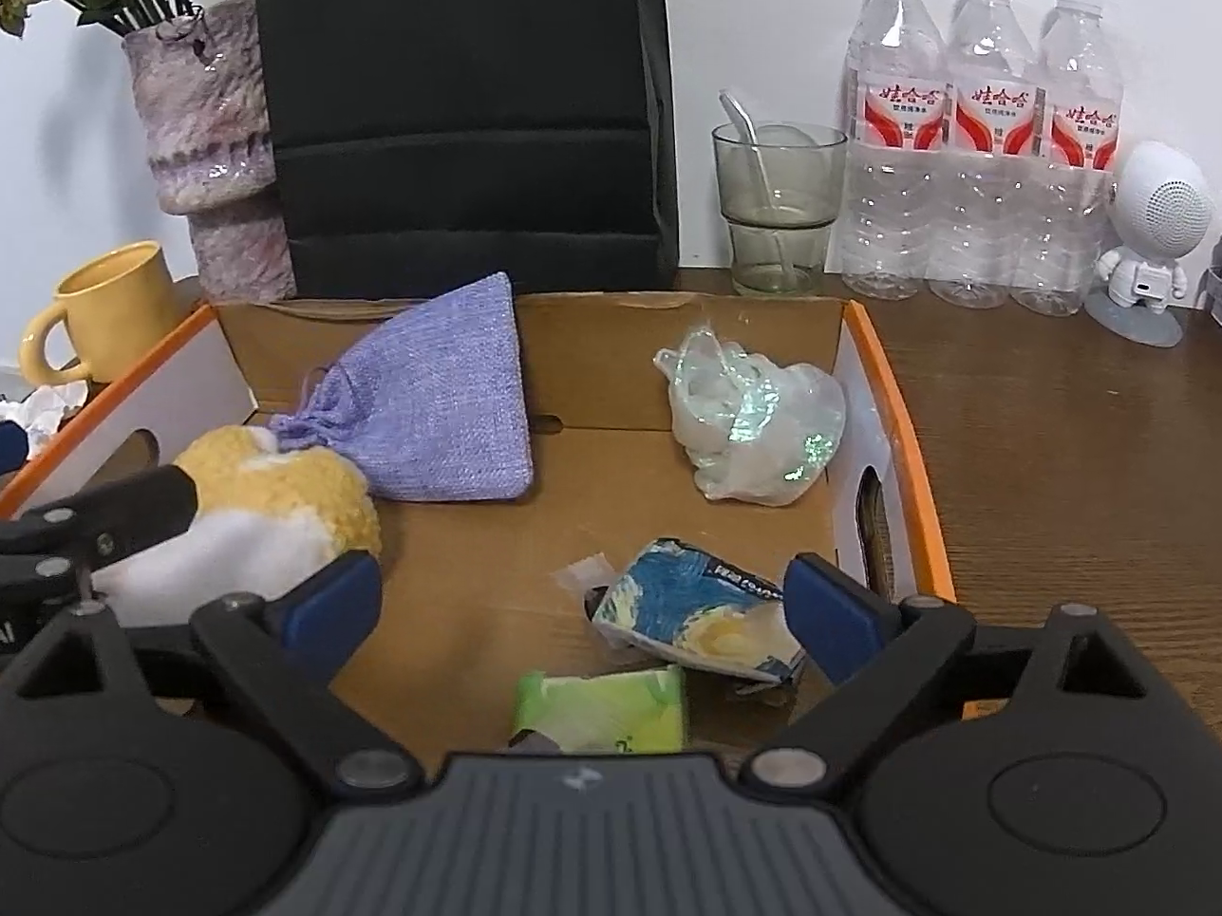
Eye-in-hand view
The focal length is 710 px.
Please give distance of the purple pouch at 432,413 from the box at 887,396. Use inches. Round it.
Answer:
7 in or so.
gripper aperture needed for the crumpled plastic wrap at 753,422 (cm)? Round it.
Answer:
About 7 cm.
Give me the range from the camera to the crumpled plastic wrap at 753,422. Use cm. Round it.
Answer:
It's 26 cm away.
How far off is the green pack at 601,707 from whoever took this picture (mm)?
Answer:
About 193 mm from the camera.
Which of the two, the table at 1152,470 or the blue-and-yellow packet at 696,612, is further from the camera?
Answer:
The table is the farther one.
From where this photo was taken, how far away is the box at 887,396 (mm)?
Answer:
Its depth is about 227 mm.
